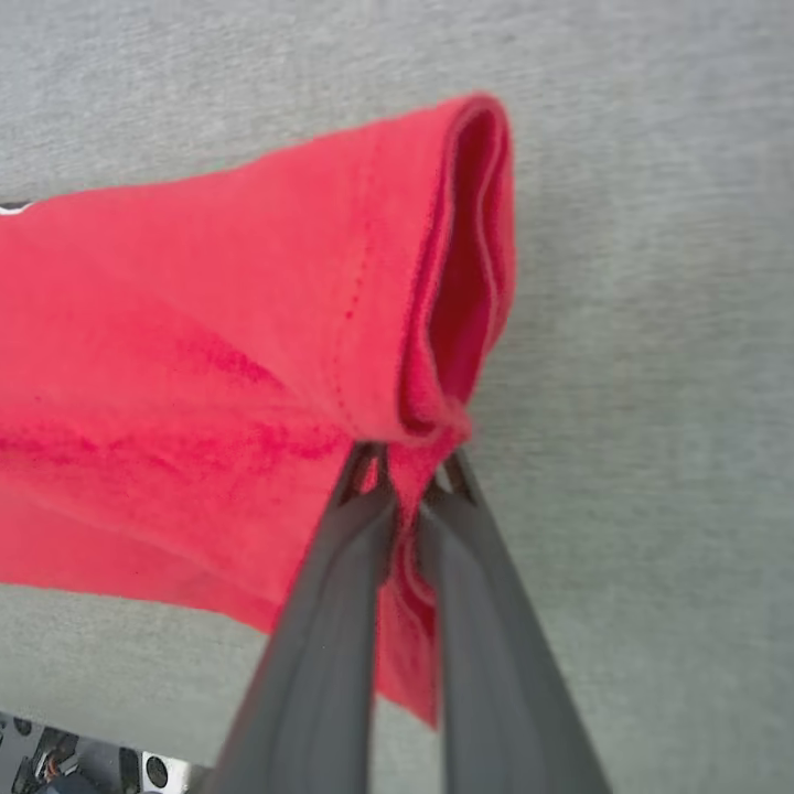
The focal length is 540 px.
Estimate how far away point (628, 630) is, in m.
0.14
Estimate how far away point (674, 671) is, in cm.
13.5
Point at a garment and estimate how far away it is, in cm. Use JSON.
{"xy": [65, 382], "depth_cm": 16.9}
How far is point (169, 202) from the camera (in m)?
0.14
